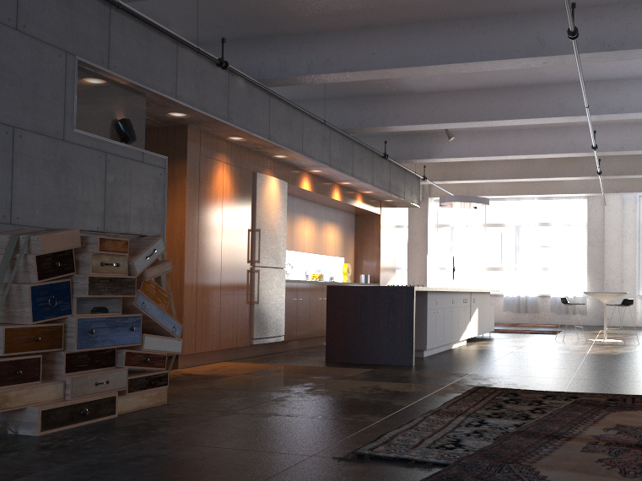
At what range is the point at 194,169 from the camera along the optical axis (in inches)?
341

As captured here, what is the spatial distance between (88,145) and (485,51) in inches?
174

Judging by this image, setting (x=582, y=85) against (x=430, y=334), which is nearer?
(x=582, y=85)

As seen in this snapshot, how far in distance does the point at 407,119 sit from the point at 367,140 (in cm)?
337

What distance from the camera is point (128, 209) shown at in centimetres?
674

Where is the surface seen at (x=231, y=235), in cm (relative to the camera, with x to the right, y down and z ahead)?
(-110, -5, 941)

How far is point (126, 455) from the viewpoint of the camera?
405cm

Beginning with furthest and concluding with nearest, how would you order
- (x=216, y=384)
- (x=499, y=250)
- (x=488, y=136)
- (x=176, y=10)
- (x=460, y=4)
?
(x=499, y=250) > (x=488, y=136) > (x=176, y=10) > (x=460, y=4) > (x=216, y=384)

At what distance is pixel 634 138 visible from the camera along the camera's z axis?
12983 millimetres

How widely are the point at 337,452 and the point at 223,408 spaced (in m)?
1.77

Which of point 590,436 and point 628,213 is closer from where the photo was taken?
point 590,436

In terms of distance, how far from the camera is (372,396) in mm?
6312

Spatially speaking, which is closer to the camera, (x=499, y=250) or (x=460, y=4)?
(x=460, y=4)

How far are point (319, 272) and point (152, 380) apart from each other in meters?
8.40

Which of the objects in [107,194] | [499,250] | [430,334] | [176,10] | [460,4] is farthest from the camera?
[499,250]

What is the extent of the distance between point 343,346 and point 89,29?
4.74m

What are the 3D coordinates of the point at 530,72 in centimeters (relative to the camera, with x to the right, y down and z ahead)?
(290, -234, 1027)

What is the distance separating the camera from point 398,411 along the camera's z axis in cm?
551

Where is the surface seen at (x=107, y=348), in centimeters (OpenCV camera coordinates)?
(-149, 76, 537)

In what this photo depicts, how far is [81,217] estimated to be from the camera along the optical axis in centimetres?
619

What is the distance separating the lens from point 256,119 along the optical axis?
8989mm

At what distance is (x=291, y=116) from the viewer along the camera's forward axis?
9.92 metres

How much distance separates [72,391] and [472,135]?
34.9ft
